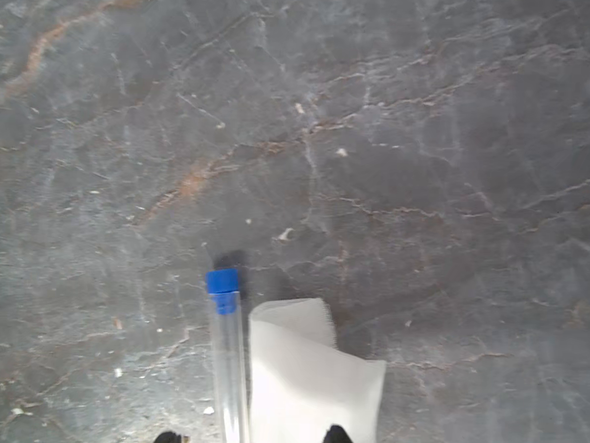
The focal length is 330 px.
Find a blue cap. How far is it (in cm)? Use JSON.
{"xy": [222, 278], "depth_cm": 17.1}
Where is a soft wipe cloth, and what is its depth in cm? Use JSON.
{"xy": [315, 388], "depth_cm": 16.6}
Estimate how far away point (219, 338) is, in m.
0.177
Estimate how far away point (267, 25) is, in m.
0.174
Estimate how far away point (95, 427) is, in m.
0.186
